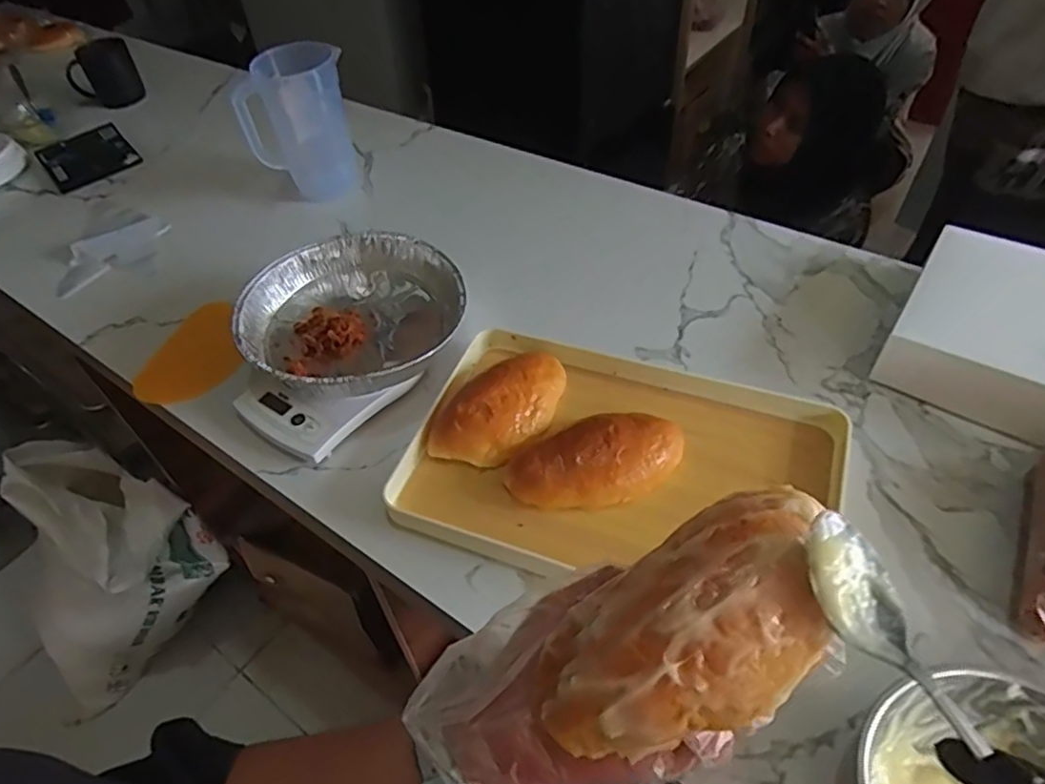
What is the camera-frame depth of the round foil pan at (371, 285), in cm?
68.0
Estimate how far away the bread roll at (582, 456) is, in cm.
56.2
